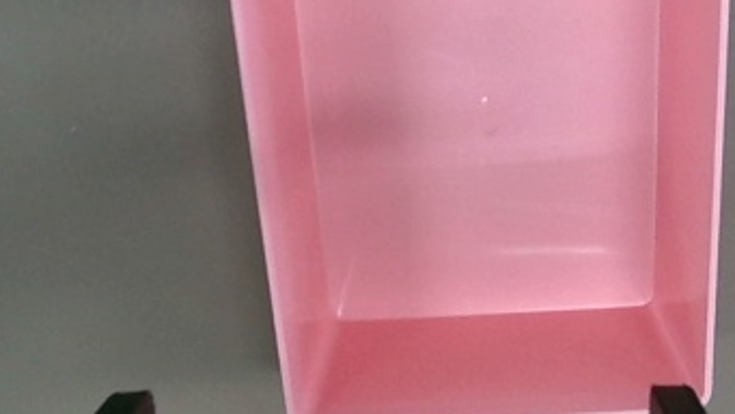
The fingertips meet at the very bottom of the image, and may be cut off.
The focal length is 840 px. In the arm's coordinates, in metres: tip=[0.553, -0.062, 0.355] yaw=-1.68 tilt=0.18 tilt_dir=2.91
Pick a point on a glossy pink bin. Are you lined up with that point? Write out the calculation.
Glossy pink bin: at (481, 20)
Going straight down, the gripper lands at: (447, 27)
Gap right in the picture ≈ 0.021 m
Gap up in the picture ≈ 0.004 m
Picture right, in the arm's axes = (cos(yaw), sin(yaw)) = (cos(-1.68), sin(-1.68)) = (-0.109, -0.994)
Picture up, in the arm's axes = (-sin(yaw), cos(yaw)) = (0.994, -0.109)
Move = gap right × picture right + gap up × picture up = 0.021 × (-0.109, -0.994) + 0.004 × (0.994, -0.109) = (0.002, -0.021) m
Goal = tip + move = (0.553, -0.062) + (0.002, -0.021) = (0.555, -0.083) m
Length of the move = √(0.002² + (-0.021)²) = 0.021 m
Lined up (within 0.02 m)? 0.021 ≥ 0.02, so no
